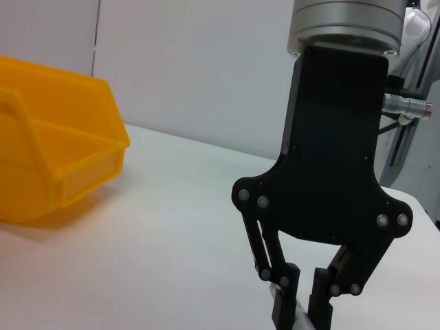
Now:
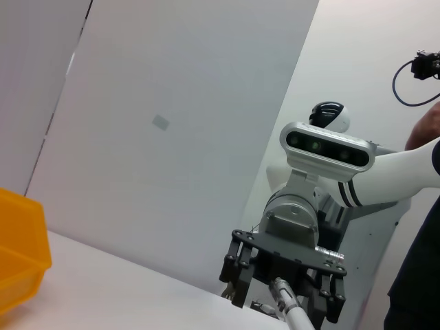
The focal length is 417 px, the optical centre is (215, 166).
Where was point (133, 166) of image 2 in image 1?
[191, 42]
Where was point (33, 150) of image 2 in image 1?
[88, 39]
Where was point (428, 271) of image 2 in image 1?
out of view
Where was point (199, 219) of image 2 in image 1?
[270, 91]
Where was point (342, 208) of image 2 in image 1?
[422, 70]
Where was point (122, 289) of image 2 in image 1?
[202, 167]
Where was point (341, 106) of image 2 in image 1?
out of view
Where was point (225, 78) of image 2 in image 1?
out of view
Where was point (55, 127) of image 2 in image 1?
[104, 11]
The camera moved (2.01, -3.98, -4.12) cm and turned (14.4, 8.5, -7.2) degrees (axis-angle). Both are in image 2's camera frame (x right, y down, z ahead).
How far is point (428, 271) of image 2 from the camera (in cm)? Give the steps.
Same point in image 1: out of view, so can't triangulate
Depth ≈ 102.2 cm
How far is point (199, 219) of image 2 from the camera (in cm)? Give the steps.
Same point in image 1: (270, 91)
Lens distortion: small
Without the rotation = (270, 91) rotated by (-14.4, -8.5, 7.2) degrees = (210, 200)
Shift in y = 200 - 219 = -19 px
Pixels from centre = 200 - 166 = 34 px
Depth = (focal length * move down - pixels from centre * move ahead) / shift = (417 * (-3.98) - 34 * (-4.12)) / (-19) = (-1659.66 - (-140.08)) / (-19) = -1519.58 / (-19) = 80.0 cm
